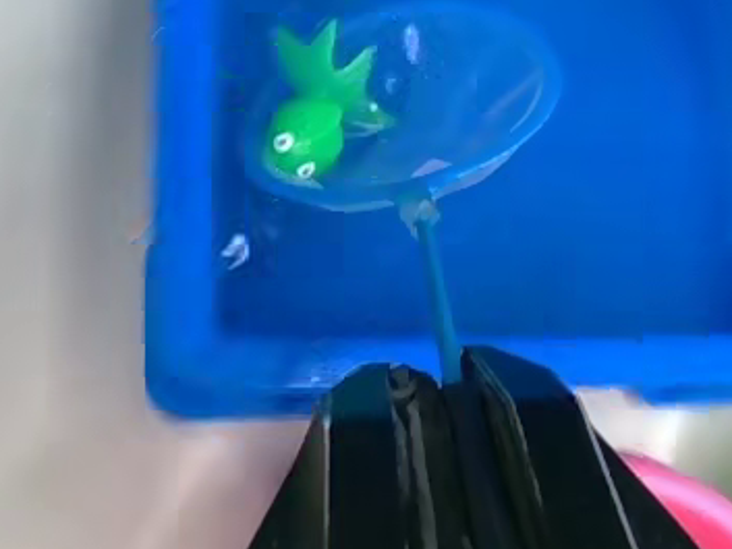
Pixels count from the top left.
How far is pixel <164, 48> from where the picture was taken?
Its depth is about 16.3 centimeters.
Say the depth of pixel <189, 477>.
Estimated at 21.5 centimeters.
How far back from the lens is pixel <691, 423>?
Approximately 24.4 centimeters.
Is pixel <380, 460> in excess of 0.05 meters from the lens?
yep
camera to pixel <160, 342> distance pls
Approximately 14.5 centimeters.
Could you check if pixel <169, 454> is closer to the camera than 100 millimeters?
nope
